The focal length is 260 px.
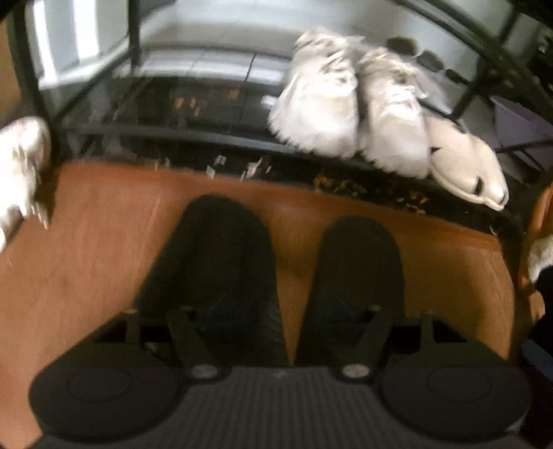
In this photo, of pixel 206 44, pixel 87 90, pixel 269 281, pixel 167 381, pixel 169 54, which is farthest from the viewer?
pixel 169 54

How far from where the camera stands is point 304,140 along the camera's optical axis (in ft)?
0.786

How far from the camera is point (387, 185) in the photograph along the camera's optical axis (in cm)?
34.3

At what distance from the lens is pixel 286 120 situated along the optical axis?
254 mm

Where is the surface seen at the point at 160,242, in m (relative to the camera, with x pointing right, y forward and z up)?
(-0.114, 0.231, -0.007)

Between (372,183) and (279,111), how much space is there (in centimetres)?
16.3

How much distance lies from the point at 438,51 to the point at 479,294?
5.202 ft

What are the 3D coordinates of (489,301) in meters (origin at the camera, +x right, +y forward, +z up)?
(0.319, 0.279, -0.100)

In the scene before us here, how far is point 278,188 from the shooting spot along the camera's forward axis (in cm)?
29.5

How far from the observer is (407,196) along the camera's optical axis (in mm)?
344

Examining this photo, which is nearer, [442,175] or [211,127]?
[442,175]

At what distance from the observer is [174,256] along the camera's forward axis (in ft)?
0.693

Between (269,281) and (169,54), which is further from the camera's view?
(169,54)

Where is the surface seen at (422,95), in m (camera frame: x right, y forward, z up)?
(0.189, 0.261, 0.183)

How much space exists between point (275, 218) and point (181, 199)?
0.340 feet

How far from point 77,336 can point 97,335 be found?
0.535 feet

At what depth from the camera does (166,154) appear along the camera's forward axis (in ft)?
0.946

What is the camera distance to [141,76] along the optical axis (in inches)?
15.12

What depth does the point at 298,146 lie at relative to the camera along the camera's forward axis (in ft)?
0.815

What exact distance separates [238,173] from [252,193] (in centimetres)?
3.4

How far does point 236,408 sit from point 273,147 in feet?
0.805

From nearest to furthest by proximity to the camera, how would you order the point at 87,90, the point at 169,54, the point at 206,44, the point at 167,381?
the point at 167,381
the point at 87,90
the point at 206,44
the point at 169,54

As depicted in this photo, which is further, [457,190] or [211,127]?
[211,127]
